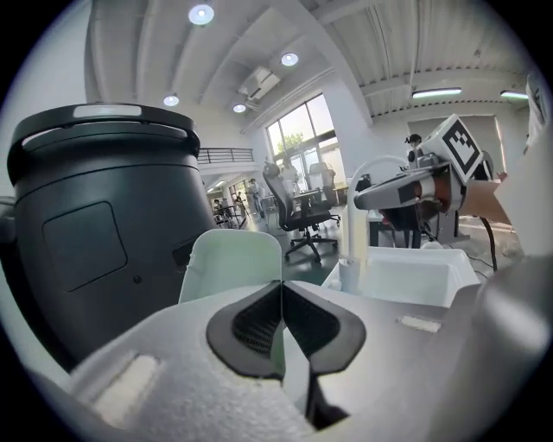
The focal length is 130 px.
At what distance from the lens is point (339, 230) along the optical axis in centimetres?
217.6

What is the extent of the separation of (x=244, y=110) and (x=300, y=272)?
6.520 metres

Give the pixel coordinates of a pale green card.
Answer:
(232, 263)

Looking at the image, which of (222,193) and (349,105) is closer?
(349,105)

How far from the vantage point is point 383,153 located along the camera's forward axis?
9.989 ft

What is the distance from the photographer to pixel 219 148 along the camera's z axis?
5103 mm

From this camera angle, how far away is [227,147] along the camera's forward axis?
17.470 feet

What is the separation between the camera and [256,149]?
596.7cm

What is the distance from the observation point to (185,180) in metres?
0.287

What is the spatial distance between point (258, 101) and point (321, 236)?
6.062 meters

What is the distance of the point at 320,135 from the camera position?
429.0 cm

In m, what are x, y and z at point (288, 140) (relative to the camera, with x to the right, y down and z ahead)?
(0.433, -3.371, 5.151)

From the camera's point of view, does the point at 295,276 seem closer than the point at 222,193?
Yes

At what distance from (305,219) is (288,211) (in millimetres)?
215

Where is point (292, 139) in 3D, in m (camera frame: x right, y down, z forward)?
(0.605, -3.333, 5.017)

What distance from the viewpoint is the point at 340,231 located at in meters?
2.105

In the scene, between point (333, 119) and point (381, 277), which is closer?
point (381, 277)

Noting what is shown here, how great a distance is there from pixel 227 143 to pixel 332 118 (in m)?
4.463
